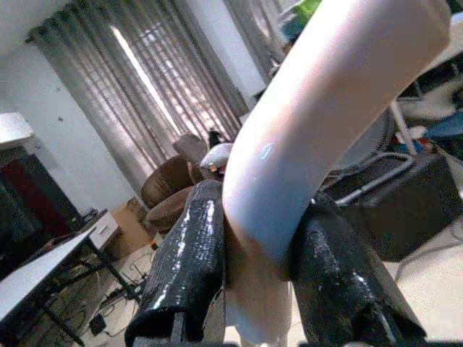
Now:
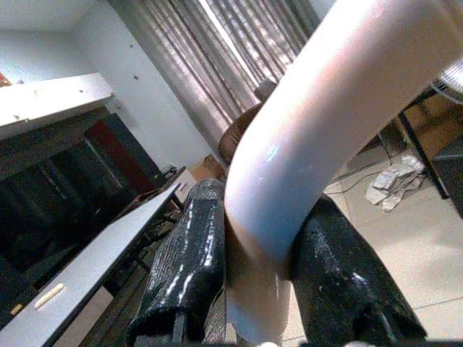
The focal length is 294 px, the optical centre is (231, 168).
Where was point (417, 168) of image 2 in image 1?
hidden
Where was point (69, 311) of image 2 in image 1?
out of view
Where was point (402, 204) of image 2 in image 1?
hidden
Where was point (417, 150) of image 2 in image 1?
hidden
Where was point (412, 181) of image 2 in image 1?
hidden
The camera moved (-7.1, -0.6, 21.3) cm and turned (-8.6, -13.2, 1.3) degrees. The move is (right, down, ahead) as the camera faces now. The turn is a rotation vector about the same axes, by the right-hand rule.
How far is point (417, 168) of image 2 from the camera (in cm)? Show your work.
In image 1: hidden, so can't triangulate
Depth by eye ~ 131.0 cm
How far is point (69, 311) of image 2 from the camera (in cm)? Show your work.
In image 1: out of view, so can't triangulate
Depth by eye ~ 84.3 cm
